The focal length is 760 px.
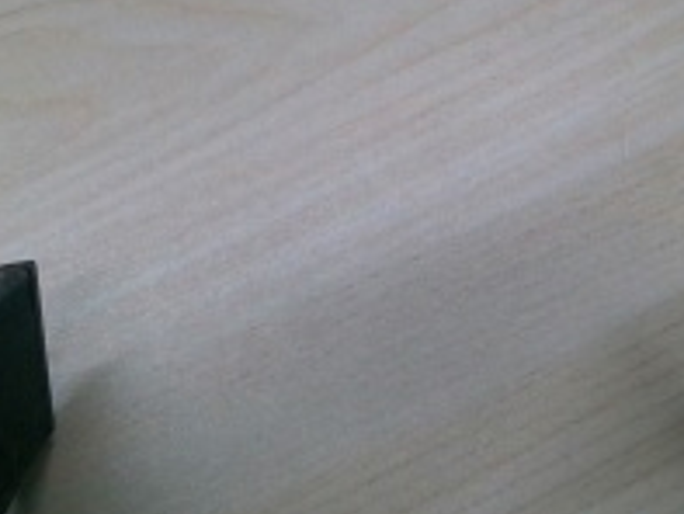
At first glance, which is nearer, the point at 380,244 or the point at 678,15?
the point at 380,244

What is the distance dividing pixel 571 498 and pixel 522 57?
0.073 meters

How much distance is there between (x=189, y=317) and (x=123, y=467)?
2.2 centimetres

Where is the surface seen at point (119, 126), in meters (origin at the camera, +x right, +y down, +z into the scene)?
(-0.037, -0.021, 0.122)

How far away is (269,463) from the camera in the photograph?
0.098m

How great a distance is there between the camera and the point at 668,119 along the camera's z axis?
0.409 feet

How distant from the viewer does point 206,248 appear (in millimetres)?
112

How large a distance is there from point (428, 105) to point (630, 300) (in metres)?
0.044

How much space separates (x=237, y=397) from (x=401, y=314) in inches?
1.02

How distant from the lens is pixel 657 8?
13.6cm

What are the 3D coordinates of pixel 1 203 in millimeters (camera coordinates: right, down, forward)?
(-53, -8, 115)

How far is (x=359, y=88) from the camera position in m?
0.127

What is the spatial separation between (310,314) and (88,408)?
3.3 centimetres

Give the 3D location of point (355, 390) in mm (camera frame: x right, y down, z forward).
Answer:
(2, 18, 103)

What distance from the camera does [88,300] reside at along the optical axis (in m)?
0.108

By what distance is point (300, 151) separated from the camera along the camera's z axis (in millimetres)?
121

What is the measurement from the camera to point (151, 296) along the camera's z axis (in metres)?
0.109

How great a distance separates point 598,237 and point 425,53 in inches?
1.71

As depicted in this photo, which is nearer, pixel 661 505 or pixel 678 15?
pixel 661 505

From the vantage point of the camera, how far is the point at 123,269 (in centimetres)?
11.1

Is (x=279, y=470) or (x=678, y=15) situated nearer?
(x=279, y=470)
